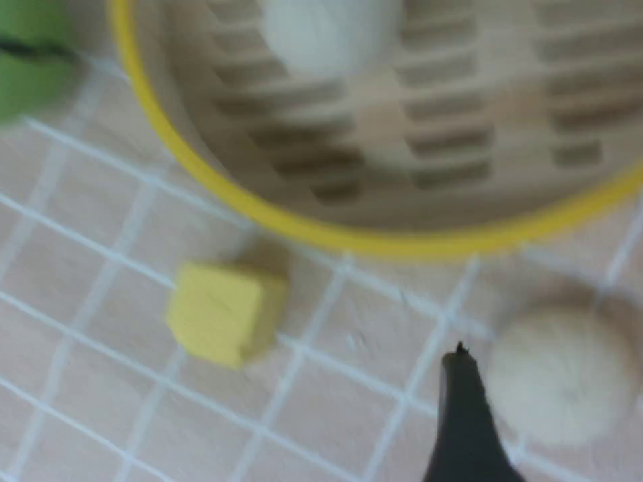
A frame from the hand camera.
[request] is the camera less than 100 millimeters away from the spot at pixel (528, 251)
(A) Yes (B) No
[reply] B
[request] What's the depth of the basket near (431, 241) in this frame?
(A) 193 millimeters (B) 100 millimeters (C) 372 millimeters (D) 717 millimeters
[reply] A
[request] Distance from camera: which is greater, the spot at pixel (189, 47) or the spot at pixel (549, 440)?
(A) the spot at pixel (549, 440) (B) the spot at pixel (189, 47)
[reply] B
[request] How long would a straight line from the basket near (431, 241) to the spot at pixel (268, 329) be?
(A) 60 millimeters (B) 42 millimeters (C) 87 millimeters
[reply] C
